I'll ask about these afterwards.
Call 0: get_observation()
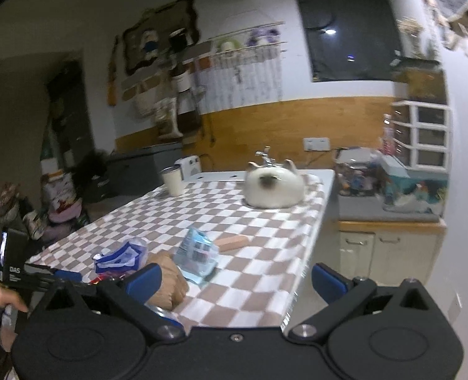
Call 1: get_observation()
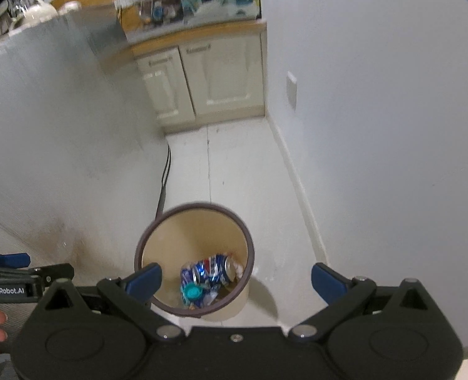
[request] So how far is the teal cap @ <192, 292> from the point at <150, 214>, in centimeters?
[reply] 30.5 cm
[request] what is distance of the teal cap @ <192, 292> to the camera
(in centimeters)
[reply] 55.4 cm
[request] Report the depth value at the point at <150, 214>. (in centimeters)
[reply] 73.1 cm
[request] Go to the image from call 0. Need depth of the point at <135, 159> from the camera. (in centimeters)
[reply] 173.6 cm
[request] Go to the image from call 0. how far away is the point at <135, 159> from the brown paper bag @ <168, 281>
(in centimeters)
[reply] 164.1 cm
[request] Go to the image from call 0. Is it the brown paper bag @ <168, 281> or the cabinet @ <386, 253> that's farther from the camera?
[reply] the cabinet
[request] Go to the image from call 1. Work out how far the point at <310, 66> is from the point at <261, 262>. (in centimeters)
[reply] 56.3 cm
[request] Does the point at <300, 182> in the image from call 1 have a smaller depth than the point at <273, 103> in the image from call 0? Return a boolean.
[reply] true
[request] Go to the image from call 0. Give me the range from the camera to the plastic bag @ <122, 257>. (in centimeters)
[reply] 39.0 cm
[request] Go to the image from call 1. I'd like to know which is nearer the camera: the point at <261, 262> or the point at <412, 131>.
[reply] the point at <412, 131>
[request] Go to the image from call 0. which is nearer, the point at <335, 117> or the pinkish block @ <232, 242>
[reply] the pinkish block @ <232, 242>
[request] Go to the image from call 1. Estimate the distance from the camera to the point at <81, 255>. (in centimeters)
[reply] 37.7 cm
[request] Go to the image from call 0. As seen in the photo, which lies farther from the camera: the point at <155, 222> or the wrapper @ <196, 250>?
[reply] the point at <155, 222>
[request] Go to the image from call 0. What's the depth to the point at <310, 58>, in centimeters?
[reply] 131.9 cm
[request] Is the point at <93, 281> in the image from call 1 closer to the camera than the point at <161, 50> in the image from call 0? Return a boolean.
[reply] true
